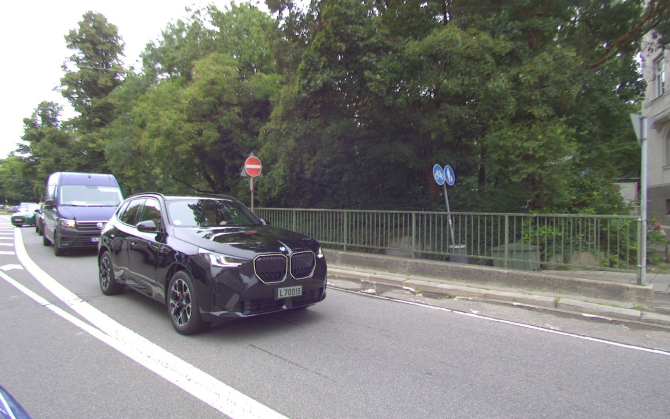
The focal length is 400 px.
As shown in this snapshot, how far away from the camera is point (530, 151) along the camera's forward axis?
11105 mm

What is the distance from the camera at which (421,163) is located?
14.2 metres

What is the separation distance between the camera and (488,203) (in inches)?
550

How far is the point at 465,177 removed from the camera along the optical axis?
1517 cm

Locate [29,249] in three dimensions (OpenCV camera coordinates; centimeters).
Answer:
(-1051, 134, 1330)

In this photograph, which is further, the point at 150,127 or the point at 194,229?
the point at 150,127

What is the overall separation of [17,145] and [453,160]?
2511 inches

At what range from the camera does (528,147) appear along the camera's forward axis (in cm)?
1148

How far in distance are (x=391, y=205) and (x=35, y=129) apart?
60483 mm

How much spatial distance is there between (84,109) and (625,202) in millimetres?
44668

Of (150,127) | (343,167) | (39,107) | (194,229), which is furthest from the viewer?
(39,107)

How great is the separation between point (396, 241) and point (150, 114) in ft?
47.9

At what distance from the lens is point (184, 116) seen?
19.0 metres

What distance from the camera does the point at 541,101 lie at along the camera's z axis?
503 inches

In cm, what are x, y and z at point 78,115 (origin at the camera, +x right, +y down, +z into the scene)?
(-2573, -916, 3877)

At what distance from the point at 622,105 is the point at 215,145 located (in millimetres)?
18387

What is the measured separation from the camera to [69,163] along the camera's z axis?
126 ft

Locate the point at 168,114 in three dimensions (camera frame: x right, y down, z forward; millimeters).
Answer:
(-8112, -4496, 18984)

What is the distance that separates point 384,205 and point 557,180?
20.4ft

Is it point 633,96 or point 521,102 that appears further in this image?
point 633,96

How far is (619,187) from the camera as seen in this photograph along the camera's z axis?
14467mm

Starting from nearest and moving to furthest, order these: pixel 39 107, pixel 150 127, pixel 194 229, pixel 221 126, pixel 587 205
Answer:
1. pixel 194 229
2. pixel 587 205
3. pixel 150 127
4. pixel 221 126
5. pixel 39 107
